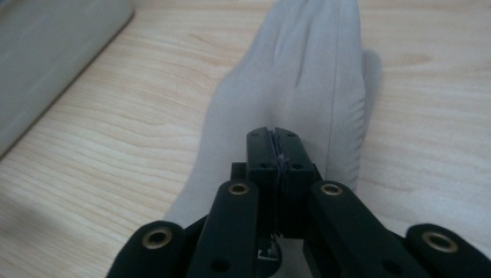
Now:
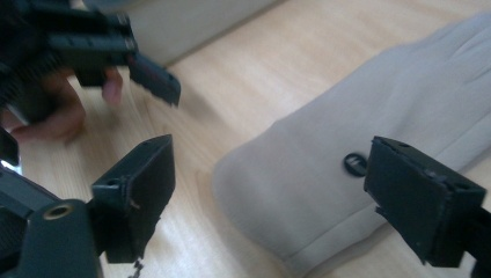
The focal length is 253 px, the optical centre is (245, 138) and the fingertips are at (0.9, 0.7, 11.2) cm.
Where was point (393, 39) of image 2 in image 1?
[230, 50]
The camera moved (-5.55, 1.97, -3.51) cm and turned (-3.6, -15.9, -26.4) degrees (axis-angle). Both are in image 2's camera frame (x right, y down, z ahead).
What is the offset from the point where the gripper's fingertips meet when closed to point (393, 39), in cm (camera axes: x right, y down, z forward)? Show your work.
Match in image 1: (230, 50)
Lens distortion: small
With the camera's turn undone = (230, 50) rotated by (3.6, 15.9, 26.4) degrees = (347, 47)
Disparity in x = 347 - 393 = -46 px
Pixels from centre = 347 - 245 = 102 px
Depth = (focal length · move right - pixels from centre · move ahead) / disparity = (253 · (-5.55) - 102 · (-3.51)) / (-46) = (-1404.15 - (-358.02)) / (-46) = -1046.13 / (-46) = 22.7 cm
Right of the camera ≈ 13.5 cm
Down from the camera ≈ -8.9 cm
From the fingertips = (right, down, depth) - fingertips = (13.5, -8.9, 22.7) - (0.9, 0.7, 11.2) = (12.6, -9.6, 11.5) cm
Between the fingers? no
